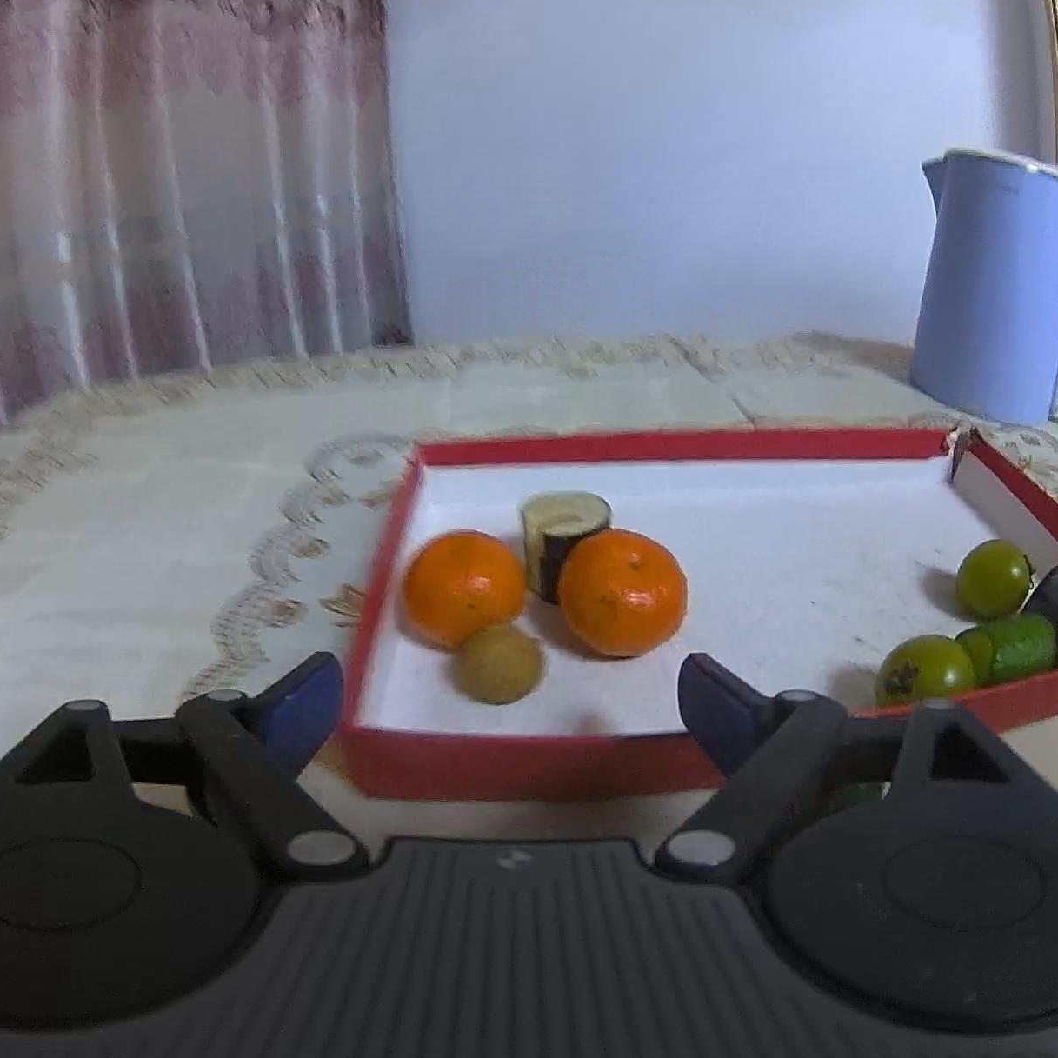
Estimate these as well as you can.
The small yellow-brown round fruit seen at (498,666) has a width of 1 inch.
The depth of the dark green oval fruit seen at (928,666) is 7 inches.
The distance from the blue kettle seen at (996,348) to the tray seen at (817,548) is 13 inches.
